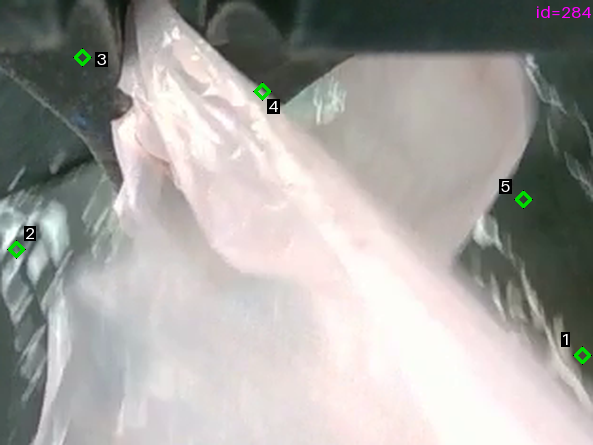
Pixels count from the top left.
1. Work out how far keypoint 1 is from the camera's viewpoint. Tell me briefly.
About 13.4 inches from the camera.
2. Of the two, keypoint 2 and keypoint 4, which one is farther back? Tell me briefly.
Looks like keypoint 2.
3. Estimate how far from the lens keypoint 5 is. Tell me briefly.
Around 13.7 inches.
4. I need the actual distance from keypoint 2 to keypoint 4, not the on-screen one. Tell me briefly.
~13.7 inches
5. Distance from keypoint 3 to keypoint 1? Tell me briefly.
roughly 11.7 inches
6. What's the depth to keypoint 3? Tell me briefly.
3.2 inches.
